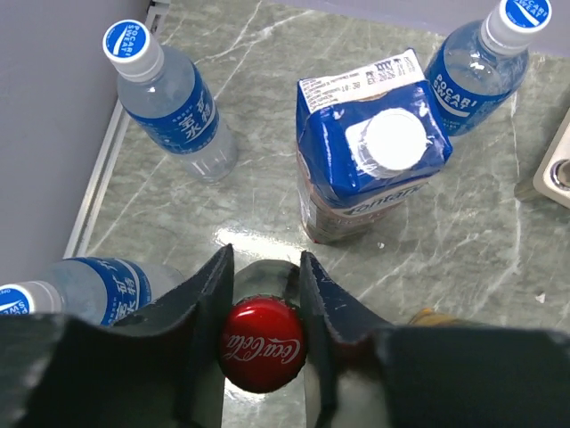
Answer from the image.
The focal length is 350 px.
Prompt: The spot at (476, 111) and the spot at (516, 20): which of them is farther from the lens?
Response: The spot at (476, 111)

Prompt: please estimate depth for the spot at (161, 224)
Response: Around 0.400 m

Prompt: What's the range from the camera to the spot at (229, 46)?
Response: Around 0.436 m

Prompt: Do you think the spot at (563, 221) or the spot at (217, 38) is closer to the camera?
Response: The spot at (563, 221)

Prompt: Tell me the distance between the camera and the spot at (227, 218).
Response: Around 0.398 m

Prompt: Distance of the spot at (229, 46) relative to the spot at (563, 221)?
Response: Around 0.440 m

